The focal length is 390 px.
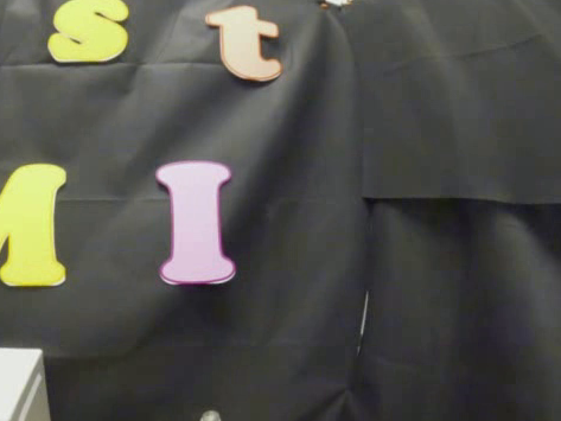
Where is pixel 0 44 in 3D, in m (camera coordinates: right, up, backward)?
(-0.608, 0.525, -0.678)

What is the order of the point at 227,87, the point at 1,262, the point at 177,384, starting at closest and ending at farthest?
1. the point at 1,262
2. the point at 177,384
3. the point at 227,87

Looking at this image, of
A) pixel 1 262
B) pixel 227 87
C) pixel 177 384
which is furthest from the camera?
pixel 227 87

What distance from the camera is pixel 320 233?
958mm

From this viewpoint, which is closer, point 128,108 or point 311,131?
point 128,108

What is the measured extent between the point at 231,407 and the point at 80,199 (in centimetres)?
68.3

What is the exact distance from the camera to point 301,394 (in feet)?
2.97

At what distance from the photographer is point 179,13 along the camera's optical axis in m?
0.91

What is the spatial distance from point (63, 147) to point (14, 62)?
11.72 inches

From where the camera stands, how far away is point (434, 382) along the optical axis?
730 mm

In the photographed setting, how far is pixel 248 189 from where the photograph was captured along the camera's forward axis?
88.2cm

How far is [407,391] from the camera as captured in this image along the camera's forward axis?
785mm

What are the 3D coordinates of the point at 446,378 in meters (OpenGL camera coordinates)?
(0.398, -0.368, -0.709)

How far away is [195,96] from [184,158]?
0.18 metres

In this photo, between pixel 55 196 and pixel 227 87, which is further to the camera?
pixel 227 87

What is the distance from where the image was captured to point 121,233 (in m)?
0.77

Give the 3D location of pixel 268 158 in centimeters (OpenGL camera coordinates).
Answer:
(-2.3, 14.1, -91.1)

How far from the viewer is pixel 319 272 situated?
94.6 cm

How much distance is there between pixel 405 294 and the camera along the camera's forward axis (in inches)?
34.06

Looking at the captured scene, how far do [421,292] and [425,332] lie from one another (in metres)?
0.10

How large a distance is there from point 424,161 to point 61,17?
95.3cm

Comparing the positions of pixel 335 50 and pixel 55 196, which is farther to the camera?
pixel 335 50

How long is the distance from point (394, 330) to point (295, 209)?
40.9 centimetres
